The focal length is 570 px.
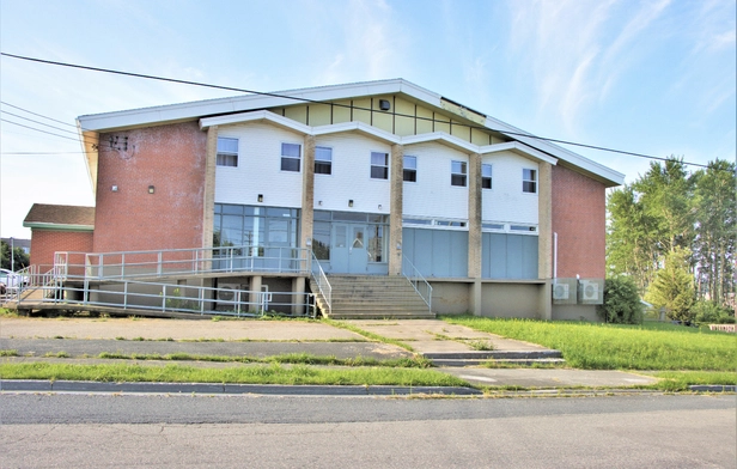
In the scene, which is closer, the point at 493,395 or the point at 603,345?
the point at 493,395

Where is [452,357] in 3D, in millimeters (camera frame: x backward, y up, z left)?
(-12688, -2729, -1877)

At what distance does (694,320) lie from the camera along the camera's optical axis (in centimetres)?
4012

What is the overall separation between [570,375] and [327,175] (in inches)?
602

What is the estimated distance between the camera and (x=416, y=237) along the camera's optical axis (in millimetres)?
26094

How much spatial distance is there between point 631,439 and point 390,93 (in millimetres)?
21188

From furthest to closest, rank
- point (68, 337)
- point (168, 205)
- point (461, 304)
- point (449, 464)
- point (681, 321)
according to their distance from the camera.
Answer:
point (681, 321) > point (461, 304) > point (168, 205) > point (68, 337) > point (449, 464)

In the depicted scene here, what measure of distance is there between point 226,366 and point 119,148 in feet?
49.3

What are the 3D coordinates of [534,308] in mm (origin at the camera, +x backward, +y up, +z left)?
(-28250, -3646, -8210)

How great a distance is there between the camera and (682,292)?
131 feet

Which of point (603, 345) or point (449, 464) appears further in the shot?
point (603, 345)

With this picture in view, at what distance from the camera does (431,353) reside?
41.2 ft

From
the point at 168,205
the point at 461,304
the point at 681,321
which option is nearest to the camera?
the point at 168,205

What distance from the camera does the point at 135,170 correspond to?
22297 mm

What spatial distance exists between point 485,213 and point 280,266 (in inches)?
412

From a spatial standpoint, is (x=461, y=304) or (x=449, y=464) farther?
(x=461, y=304)

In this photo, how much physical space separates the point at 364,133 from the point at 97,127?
34.9 feet

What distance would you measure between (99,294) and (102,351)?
11.6 meters

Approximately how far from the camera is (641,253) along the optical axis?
62406 millimetres

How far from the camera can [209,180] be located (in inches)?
891

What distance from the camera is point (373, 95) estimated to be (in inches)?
1006

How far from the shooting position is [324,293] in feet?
69.7

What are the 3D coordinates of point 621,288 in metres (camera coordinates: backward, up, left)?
(-28.88, -2.76, -12.81)
